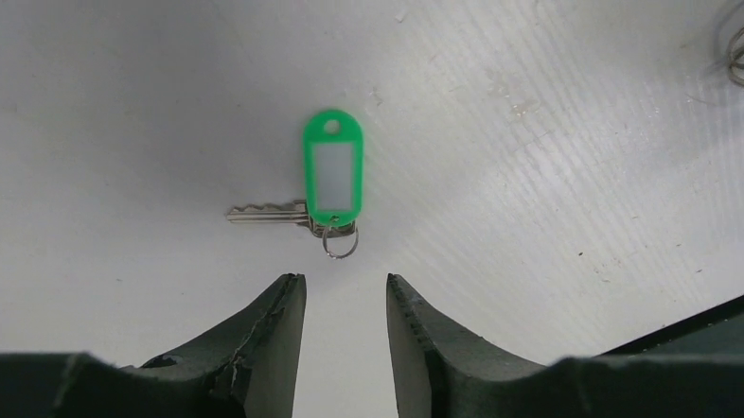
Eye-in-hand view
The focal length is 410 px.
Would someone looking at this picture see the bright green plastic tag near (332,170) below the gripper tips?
No.

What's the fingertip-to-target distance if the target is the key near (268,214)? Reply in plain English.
Straight-line range from the fingertips to the key near (268,214): 4.4 centimeters.

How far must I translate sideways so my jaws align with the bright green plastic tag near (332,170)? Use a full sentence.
To line the gripper up with the bright green plastic tag near (332,170), it needs to move 0.4 centimeters to the left.

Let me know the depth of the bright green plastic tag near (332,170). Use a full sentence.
The bright green plastic tag near (332,170) has a depth from the camera of 15.5 centimeters.

